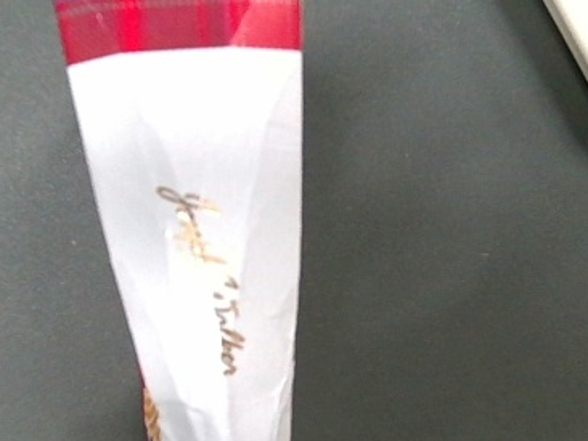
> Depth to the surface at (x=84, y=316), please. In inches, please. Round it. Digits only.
8
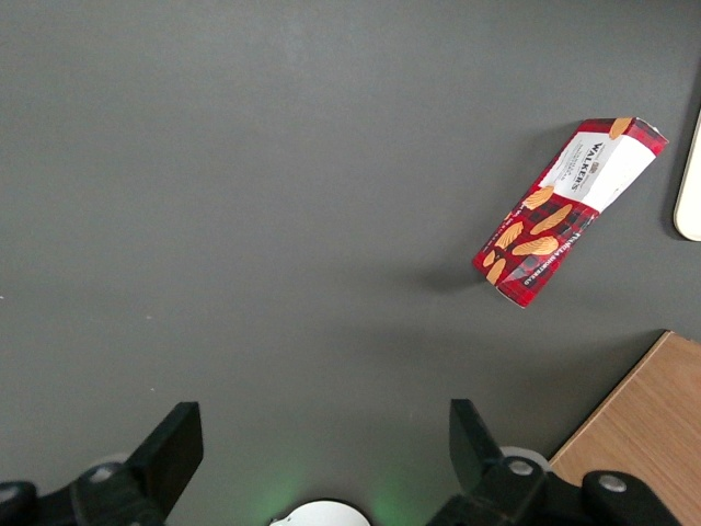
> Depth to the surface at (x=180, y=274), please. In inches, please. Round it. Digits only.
22
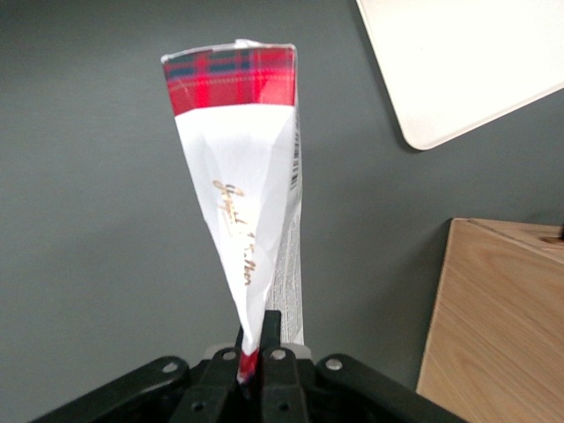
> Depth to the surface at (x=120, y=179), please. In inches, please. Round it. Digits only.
19
